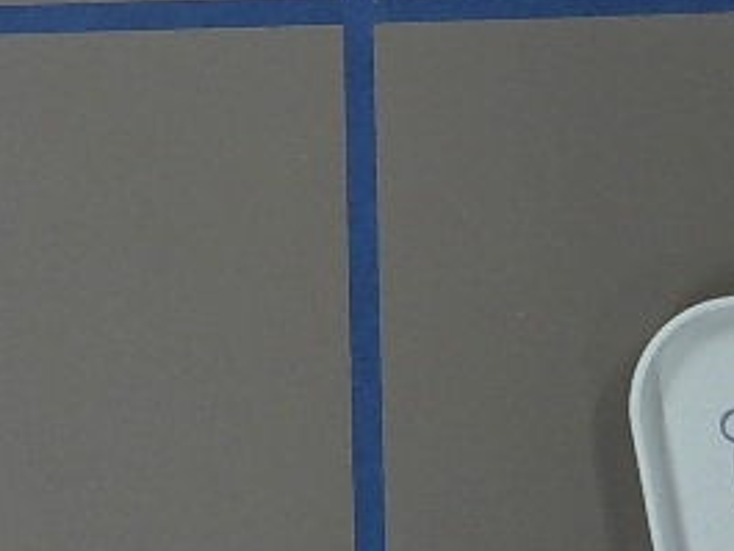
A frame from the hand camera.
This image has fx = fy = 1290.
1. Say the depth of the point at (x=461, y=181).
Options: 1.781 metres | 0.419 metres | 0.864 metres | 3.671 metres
0.419 metres
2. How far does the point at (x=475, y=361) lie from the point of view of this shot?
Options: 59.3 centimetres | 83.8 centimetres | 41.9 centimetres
41.9 centimetres
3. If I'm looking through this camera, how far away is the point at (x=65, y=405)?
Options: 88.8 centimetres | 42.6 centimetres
42.6 centimetres
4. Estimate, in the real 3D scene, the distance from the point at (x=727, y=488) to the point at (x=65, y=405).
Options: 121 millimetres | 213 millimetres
213 millimetres
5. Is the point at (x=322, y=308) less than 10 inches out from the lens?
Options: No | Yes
No
